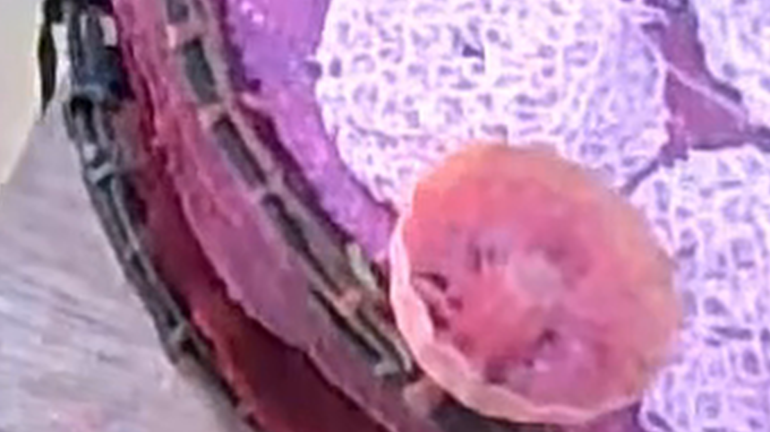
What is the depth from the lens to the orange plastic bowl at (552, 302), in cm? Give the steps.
Edge pixels: (389, 284), (676, 284)
Actual size across the line of sight ~ 6.0 cm
Apparent size = 676 - 389 = 287 px
Focal length ~ 1720 px
Depth = focal length * actual size / apparent size = 1720 * 6.0 / 287 = 36.0 cm
